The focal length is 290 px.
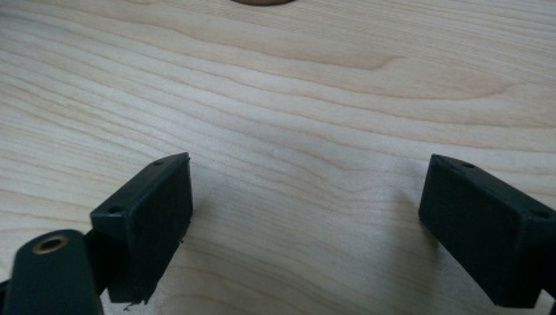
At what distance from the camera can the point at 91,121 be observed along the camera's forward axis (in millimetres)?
121

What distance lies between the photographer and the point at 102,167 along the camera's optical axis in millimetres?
111

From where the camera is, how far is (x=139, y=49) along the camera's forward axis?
0.461 ft

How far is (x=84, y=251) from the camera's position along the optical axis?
54 millimetres

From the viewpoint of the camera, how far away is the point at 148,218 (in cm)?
6.6

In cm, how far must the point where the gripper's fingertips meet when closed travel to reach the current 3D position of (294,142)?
1.5

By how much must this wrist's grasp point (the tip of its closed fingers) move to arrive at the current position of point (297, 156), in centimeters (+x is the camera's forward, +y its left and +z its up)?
(0.0, 0.1, 0.9)

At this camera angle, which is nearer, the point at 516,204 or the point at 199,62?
the point at 516,204

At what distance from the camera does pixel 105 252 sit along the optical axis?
2.38 inches

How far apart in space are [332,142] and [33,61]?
0.149 meters

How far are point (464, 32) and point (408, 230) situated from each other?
0.368ft

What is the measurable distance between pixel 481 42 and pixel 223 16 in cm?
13.2

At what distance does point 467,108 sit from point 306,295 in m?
0.104

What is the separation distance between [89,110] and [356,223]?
0.121 metres

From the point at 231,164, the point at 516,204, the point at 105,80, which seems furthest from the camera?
the point at 105,80

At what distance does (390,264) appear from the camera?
0.309 feet

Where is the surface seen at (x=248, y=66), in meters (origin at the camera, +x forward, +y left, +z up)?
(0.135, 0.013, 0.044)

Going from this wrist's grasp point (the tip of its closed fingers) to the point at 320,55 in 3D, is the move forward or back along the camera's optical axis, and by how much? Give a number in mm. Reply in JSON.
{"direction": "forward", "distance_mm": 25}

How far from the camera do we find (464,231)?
72 mm

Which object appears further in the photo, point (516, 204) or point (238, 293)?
point (238, 293)

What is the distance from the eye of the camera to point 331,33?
14.4 cm

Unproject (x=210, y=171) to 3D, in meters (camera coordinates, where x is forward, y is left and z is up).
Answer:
(0.110, 0.026, -0.005)

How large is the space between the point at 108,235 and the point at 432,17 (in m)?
0.174

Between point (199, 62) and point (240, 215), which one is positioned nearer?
point (240, 215)

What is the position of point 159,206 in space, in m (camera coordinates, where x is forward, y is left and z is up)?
(0.071, 0.029, -0.012)

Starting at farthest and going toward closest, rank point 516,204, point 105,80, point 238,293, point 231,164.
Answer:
1. point 105,80
2. point 231,164
3. point 238,293
4. point 516,204

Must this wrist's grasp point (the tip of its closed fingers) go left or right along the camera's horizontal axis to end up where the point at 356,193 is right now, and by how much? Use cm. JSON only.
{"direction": "right", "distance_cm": 2.0}
